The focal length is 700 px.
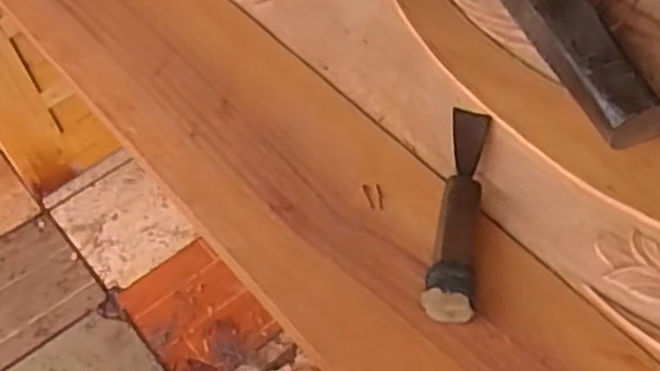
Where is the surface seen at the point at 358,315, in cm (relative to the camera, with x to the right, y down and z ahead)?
(2.2, 9.8, 52.8)

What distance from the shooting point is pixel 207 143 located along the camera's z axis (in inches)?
25.09

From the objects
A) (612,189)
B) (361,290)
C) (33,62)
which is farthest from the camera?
(33,62)

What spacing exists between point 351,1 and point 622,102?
298mm

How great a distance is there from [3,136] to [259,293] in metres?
1.24

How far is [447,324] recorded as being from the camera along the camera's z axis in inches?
20.70

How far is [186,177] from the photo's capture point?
613 millimetres

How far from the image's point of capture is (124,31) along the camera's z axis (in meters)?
0.72

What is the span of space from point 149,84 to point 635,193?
0.45m

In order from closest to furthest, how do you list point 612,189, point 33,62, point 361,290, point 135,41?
point 361,290
point 612,189
point 135,41
point 33,62

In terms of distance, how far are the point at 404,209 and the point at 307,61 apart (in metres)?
0.19

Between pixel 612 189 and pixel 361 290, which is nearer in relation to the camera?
pixel 361 290

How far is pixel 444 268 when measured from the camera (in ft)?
1.71

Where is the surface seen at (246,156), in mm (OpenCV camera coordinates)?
(-75, -26, 627)

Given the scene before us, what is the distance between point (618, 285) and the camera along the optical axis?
0.55 meters

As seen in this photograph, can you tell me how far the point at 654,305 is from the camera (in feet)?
1.77

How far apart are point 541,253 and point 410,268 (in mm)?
110

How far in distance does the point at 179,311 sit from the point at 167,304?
0.04 meters

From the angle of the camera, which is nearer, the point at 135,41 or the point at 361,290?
the point at 361,290

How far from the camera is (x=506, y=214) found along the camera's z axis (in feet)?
1.94

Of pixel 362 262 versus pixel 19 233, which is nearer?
pixel 362 262

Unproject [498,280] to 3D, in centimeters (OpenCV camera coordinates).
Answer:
(13.0, 7.4, 54.3)

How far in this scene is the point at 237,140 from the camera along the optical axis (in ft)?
2.09
